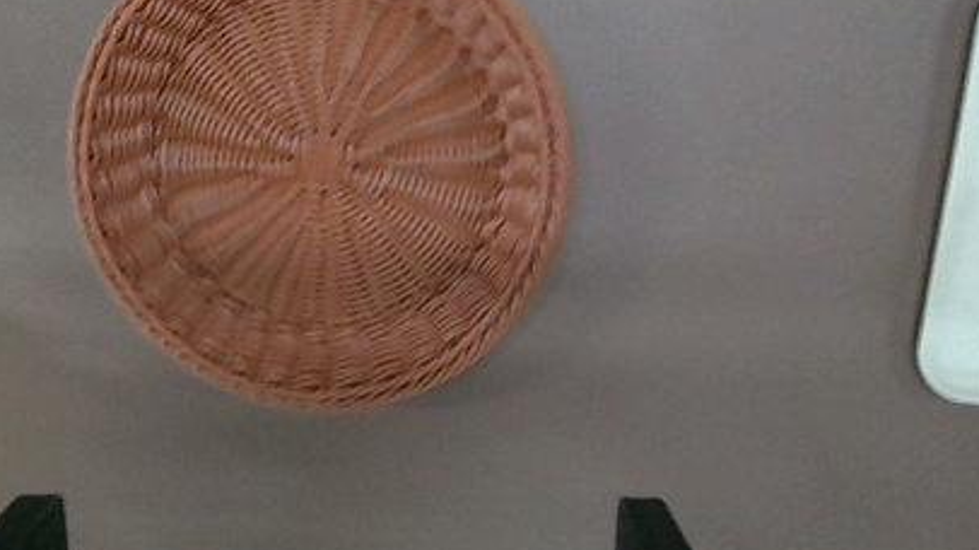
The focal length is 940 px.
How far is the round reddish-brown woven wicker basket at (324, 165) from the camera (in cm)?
54.6
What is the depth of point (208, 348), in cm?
57.7
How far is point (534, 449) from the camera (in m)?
0.617
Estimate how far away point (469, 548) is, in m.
0.634
